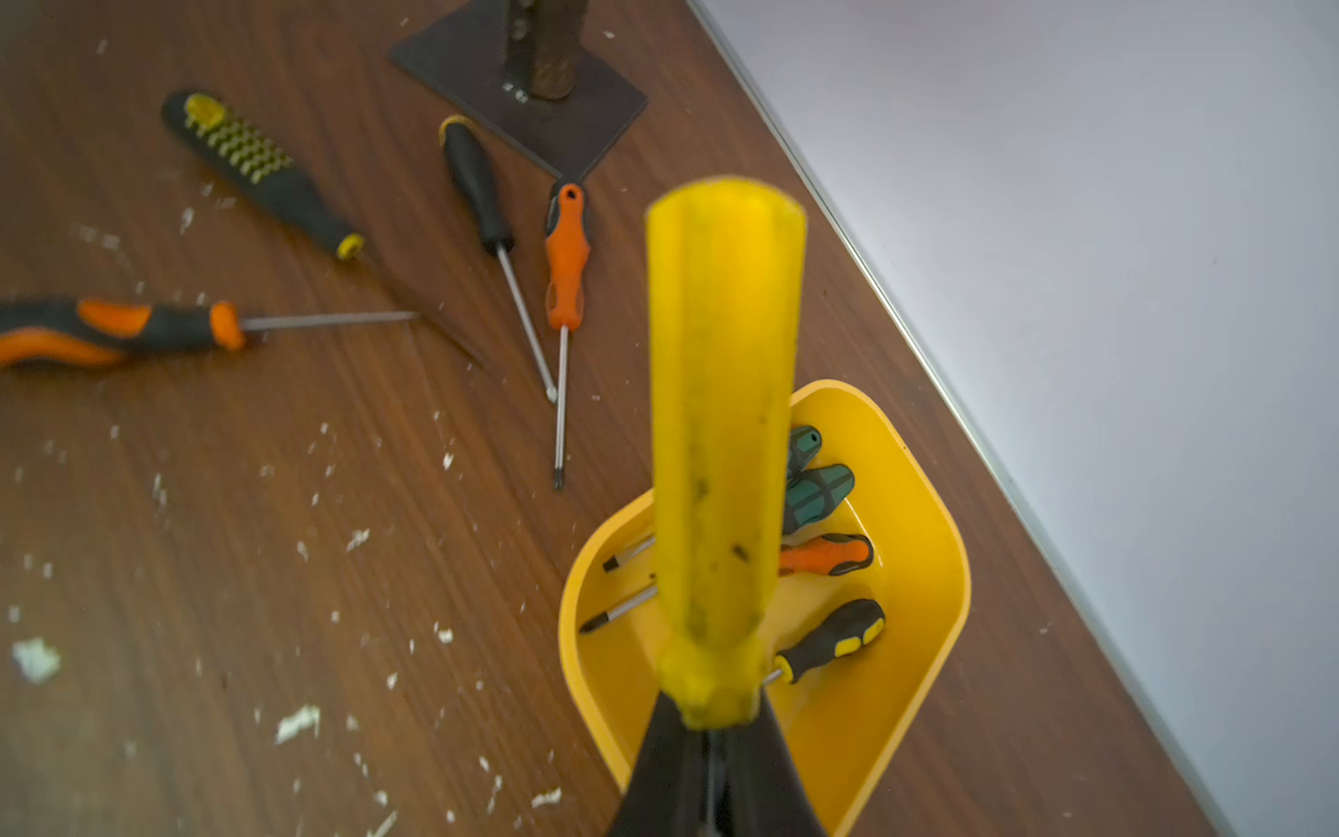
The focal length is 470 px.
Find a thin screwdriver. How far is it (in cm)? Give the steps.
Pixel: (467, 161)
Edges: (451, 117), (555, 403)
Size in the image = √((555 − 451)² + (403 − 117)²) = 304 px
True size ≈ 20.3 cm
Depth = focal length × true size ÷ size in the image = 470 × 20.3 ÷ 304 = 31.4 cm
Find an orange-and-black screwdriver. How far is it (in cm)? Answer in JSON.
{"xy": [565, 242], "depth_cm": 31.9}
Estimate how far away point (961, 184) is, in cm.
42.4
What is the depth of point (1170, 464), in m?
0.385
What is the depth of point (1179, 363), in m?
0.360
